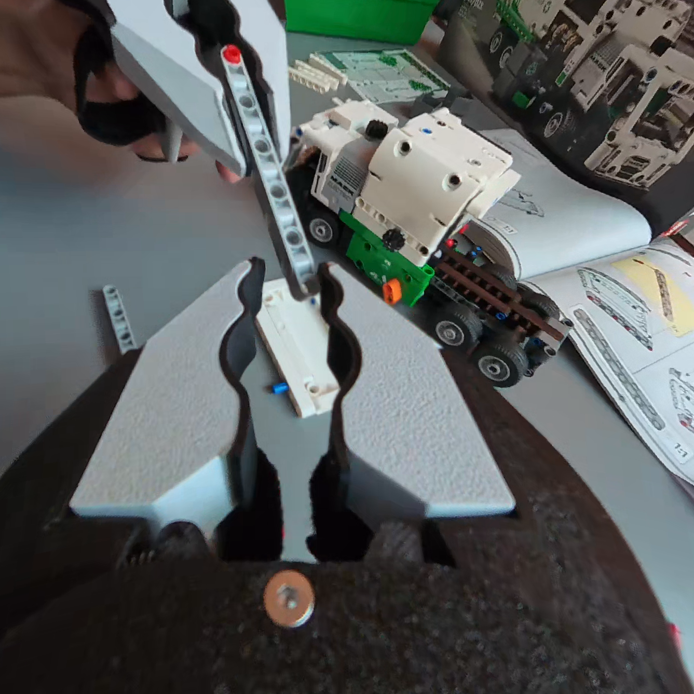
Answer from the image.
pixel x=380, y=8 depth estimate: 49.0 centimeters.
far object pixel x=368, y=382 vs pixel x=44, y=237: Pixel x=44, y=237.
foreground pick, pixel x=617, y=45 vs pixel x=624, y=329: Pixel x=624, y=329.
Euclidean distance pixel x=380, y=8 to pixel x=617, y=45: 26.9 centimeters.
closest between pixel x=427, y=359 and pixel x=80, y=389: Pixel x=427, y=359.
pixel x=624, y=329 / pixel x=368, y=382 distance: 30.1 centimeters.
